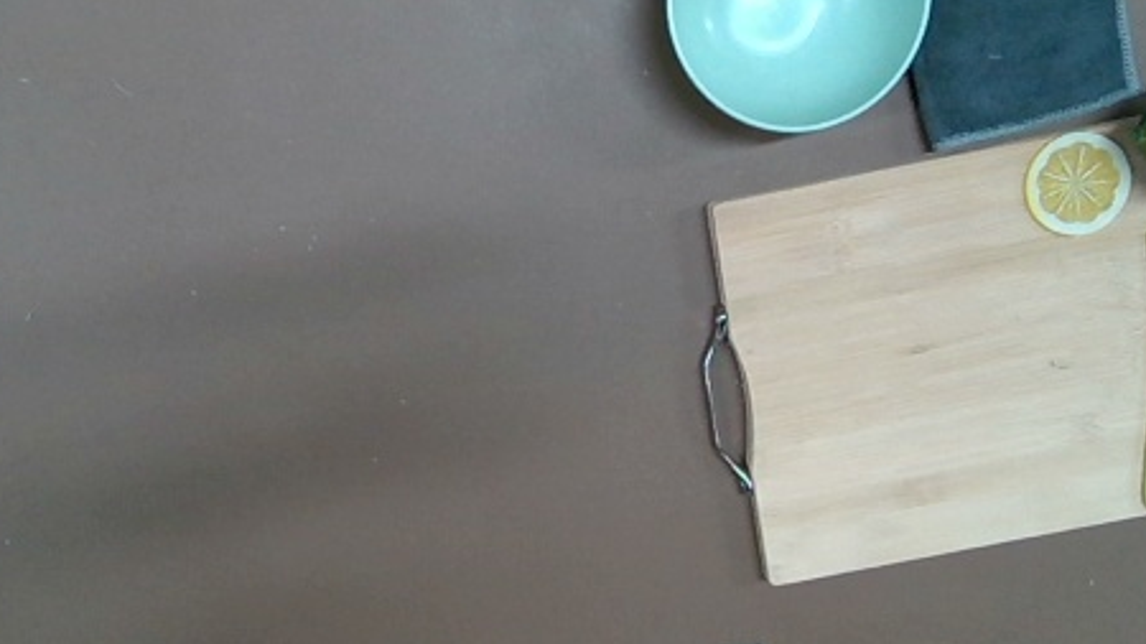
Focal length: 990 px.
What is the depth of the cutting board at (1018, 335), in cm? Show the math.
True size ≈ 23.3 cm
Opposite edges: (984, 152), (1056, 530)
Size in pixels = sqrt((1056 - 984)^2 + (530 - 152)^2) = 385 px
Distance from the camera = focal length * true size / size in pixels = 990 * 23.3 / 385 = 59.9 cm
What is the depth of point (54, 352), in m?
0.575
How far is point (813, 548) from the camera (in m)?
0.590
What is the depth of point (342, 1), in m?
0.540
